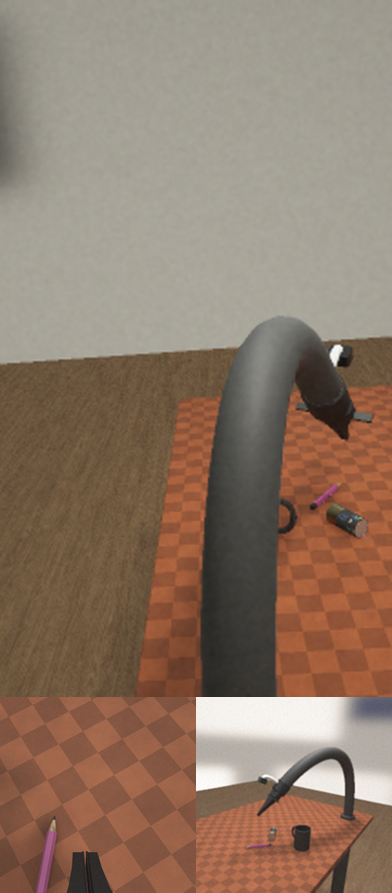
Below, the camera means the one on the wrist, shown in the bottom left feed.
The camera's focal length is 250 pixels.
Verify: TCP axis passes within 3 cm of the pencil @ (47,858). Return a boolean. false
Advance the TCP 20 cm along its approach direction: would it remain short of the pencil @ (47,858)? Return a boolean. false
